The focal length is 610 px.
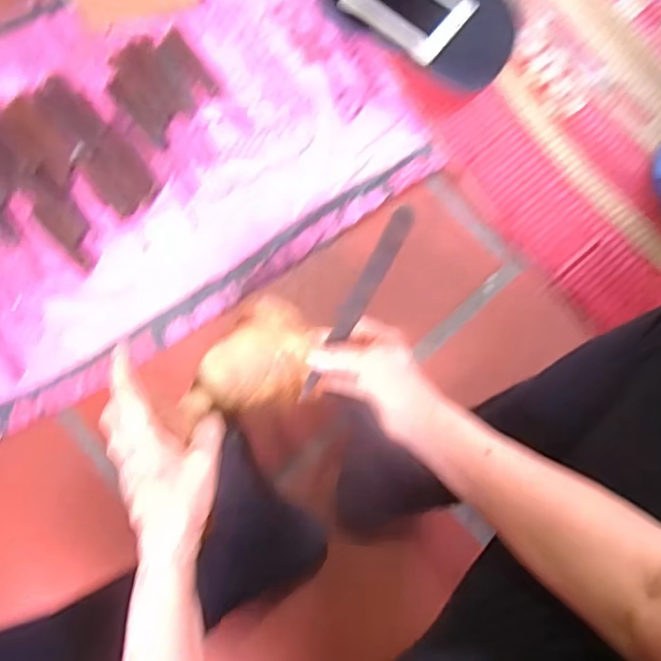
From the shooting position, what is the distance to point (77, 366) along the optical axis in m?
0.698

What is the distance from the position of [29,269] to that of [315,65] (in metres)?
0.434

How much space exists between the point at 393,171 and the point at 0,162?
47.6cm

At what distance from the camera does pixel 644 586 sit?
35.7 cm

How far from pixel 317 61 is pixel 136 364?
0.446 m

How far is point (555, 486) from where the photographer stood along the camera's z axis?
0.414 m

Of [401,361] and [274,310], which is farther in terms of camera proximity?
[274,310]

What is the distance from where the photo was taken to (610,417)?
1.496 ft

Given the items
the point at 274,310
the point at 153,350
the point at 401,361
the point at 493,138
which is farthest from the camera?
the point at 493,138

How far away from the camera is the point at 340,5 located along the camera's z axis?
0.774 m

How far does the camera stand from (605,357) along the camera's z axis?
478mm

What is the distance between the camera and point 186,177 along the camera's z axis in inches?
29.27

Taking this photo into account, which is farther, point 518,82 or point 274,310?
point 518,82

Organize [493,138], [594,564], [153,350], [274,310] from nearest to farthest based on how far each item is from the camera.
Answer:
[594,564] → [274,310] → [153,350] → [493,138]

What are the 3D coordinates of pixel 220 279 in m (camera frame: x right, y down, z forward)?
(-0.129, -0.061, 0.717)

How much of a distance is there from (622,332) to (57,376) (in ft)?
1.908

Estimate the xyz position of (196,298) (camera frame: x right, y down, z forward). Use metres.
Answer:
(-0.157, -0.039, 0.713)

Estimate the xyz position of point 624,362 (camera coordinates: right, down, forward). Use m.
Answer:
(0.225, 0.024, 0.462)

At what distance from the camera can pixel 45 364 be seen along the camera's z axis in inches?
27.10

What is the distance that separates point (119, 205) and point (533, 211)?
51.3 cm

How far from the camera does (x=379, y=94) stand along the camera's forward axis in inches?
30.36

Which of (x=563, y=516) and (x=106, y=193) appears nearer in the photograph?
(x=563, y=516)

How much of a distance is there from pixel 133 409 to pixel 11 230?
382mm
